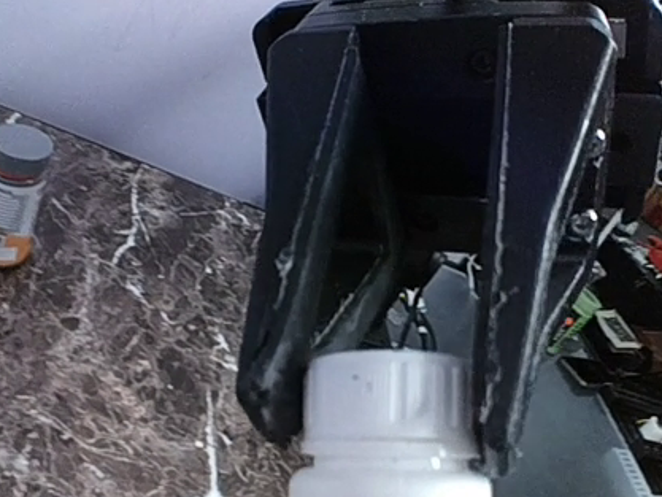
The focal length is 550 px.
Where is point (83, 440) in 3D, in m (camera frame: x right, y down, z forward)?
(-0.169, 0.126, 0.326)

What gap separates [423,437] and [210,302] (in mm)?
455

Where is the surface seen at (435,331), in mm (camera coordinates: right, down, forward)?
(132, 104, 672)

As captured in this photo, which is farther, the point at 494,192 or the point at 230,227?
the point at 230,227

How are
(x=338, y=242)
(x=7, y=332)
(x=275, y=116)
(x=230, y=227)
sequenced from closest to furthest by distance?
(x=275, y=116) < (x=338, y=242) < (x=7, y=332) < (x=230, y=227)

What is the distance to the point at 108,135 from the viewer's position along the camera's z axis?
0.684 metres

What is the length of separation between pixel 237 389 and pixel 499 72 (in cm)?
7.0

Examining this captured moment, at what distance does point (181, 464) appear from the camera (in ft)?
1.158

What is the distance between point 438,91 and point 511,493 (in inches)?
19.61

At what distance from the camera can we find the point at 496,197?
0.263 ft

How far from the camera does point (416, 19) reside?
104 millimetres

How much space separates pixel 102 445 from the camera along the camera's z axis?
33.2cm

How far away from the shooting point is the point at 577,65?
3.39 inches

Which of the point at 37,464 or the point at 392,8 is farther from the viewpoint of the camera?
the point at 37,464

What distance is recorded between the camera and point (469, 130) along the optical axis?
125 mm

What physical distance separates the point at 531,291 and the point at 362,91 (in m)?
0.060

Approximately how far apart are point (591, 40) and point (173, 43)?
632 mm

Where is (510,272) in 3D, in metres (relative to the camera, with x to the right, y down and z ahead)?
(0.025, 0.003, 0.074)

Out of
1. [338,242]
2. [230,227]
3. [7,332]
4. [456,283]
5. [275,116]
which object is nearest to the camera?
[275,116]

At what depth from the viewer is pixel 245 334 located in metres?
0.083

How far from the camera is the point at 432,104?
118 mm

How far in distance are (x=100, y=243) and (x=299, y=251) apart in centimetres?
45.6

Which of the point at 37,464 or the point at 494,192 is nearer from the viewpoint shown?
the point at 494,192
